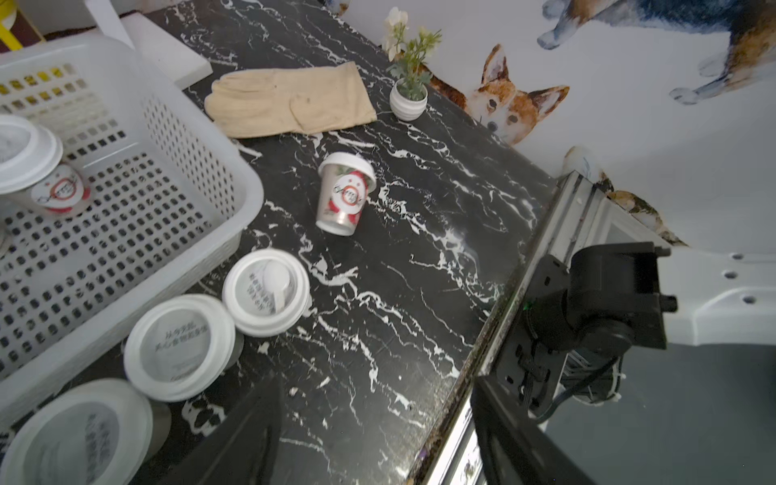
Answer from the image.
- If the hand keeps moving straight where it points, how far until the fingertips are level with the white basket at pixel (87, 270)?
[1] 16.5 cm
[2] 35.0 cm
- [1] 16.5 cm
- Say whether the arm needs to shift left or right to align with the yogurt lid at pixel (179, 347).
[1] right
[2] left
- [2] left
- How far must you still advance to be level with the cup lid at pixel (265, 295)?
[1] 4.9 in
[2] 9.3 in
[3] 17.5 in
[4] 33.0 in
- [1] 4.9 in
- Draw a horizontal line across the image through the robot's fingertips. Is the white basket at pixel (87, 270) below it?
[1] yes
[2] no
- [2] no
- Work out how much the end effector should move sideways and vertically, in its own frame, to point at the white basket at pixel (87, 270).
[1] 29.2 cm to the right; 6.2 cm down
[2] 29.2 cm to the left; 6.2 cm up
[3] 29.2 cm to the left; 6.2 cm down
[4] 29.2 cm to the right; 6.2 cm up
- [3] 29.2 cm to the left; 6.2 cm down
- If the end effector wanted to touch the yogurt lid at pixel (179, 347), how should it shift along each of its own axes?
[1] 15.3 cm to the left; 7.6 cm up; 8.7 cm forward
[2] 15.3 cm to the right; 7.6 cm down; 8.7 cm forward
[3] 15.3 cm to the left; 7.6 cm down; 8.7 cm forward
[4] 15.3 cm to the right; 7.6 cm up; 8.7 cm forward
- [3] 15.3 cm to the left; 7.6 cm down; 8.7 cm forward
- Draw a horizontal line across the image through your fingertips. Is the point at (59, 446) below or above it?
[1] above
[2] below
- [2] below
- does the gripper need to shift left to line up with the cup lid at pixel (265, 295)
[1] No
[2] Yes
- [2] Yes
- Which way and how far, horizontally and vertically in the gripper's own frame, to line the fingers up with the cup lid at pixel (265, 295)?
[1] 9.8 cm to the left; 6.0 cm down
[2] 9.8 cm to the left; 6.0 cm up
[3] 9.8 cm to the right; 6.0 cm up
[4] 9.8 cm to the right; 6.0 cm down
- [1] 9.8 cm to the left; 6.0 cm down
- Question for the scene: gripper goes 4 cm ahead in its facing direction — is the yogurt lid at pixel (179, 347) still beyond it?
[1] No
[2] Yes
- [2] Yes
